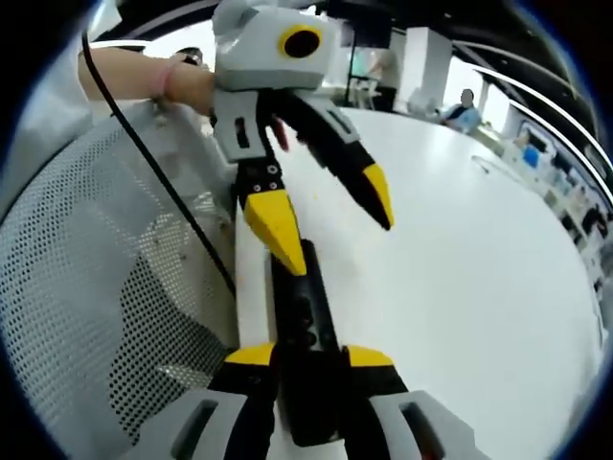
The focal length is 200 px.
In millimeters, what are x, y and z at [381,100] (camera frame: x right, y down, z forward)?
(834, -1661, 1762)

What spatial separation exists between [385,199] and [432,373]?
0.428 ft

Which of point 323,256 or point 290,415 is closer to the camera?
point 290,415

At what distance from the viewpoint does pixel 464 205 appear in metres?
0.25

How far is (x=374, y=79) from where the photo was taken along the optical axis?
1.36m

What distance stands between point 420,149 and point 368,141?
0.14 m

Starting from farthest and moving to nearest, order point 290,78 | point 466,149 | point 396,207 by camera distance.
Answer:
point 466,149, point 396,207, point 290,78

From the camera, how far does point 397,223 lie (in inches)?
8.10

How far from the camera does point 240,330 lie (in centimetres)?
12.6

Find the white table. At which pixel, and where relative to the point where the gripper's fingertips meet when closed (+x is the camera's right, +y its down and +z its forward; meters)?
(459, 260), offset (0.151, -0.040, 0.046)

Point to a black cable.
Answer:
[153,163]

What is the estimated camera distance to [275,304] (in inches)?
5.28

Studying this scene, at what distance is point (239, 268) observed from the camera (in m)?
0.16

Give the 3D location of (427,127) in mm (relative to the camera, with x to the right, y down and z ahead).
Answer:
(481, -476, 612)

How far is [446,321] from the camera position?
132 mm

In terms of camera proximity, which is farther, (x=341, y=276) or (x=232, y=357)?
(x=341, y=276)

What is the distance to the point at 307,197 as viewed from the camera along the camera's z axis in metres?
0.23

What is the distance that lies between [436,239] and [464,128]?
252.8cm

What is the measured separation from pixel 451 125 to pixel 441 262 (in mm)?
2599

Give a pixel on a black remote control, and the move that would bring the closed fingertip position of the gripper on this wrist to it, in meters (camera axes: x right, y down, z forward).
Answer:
[304, 325], offset (-0.014, -0.011, -0.021)
